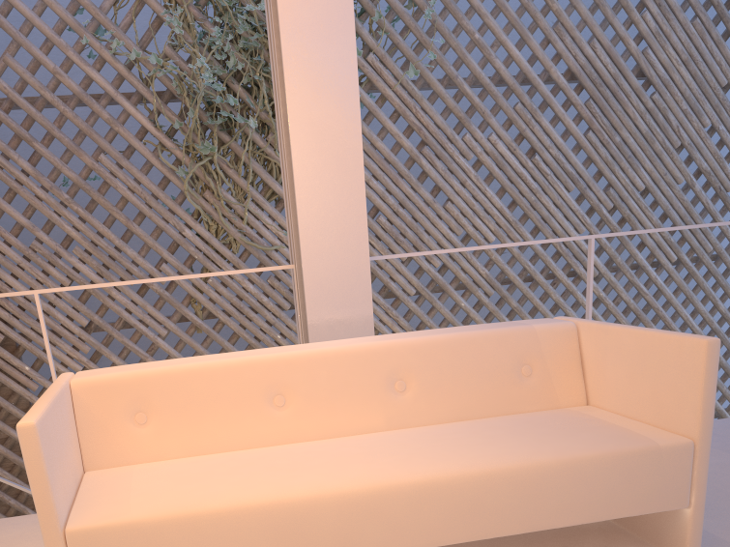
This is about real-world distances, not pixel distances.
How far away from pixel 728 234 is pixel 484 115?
1.38 metres

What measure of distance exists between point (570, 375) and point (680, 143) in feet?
9.12

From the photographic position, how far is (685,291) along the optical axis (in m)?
4.09

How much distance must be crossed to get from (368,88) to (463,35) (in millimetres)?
1606

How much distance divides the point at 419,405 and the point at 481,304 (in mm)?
2366

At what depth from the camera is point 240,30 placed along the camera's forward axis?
3.32 metres

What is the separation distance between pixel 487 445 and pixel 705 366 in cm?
33

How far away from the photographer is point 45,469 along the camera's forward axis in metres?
0.99

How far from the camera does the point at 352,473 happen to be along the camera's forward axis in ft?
3.74

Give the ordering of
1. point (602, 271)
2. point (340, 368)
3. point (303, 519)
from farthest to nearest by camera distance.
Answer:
point (602, 271), point (340, 368), point (303, 519)

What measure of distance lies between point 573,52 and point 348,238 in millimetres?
2311

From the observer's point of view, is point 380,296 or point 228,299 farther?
point 380,296

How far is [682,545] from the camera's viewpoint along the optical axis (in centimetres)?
123

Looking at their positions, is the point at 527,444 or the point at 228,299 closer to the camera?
the point at 527,444

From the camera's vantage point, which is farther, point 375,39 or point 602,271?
point 602,271

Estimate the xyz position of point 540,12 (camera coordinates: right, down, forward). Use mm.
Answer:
(684, -953, 3785)

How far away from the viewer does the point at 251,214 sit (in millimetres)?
3403

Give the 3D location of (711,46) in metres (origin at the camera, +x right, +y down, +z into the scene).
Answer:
(1.47, -0.88, 4.07)

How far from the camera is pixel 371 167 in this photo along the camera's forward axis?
354 cm

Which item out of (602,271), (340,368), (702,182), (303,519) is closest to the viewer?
(303,519)

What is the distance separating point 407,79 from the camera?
11.8 feet

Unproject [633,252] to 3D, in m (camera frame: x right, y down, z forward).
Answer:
(1.22, -0.07, 3.98)

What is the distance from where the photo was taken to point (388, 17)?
363 cm
